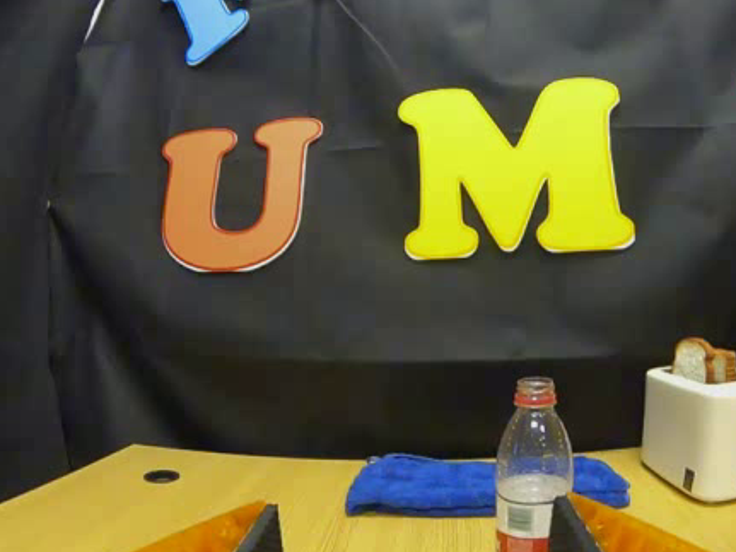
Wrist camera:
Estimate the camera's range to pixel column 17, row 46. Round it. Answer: About 89 centimeters.
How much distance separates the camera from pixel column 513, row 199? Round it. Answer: About 78 centimeters.
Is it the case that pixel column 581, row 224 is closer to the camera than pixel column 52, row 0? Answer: Yes.
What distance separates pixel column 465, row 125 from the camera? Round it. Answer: About 81 centimeters.
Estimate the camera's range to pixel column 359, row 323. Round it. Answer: About 81 centimeters.
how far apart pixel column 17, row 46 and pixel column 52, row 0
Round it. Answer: About 18 centimeters.
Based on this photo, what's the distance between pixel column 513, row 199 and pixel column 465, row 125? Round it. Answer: About 16 centimeters.
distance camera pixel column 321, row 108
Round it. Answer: About 91 centimeters.
